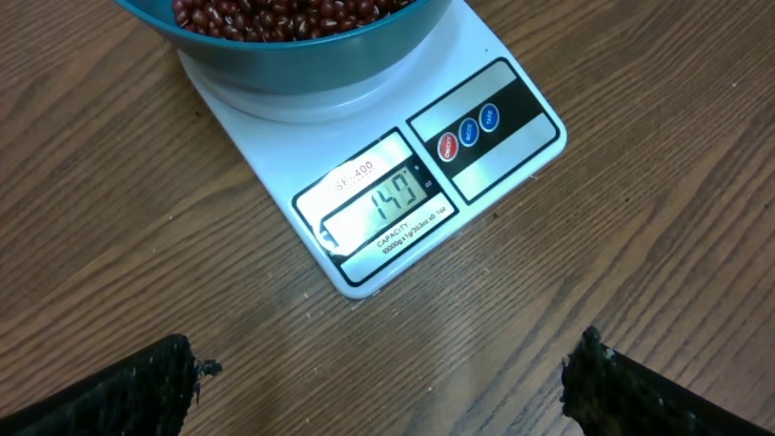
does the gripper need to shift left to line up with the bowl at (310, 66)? yes
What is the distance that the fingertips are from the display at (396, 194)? About 11.8 centimetres from the display at (396, 194).
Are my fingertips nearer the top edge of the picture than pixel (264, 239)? No.
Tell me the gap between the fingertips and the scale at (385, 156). It measures 12.9 centimetres.
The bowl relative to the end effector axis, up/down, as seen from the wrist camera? Roughly 5.9 centimetres up.
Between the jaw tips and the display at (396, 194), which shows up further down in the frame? The jaw tips are further down in the frame.
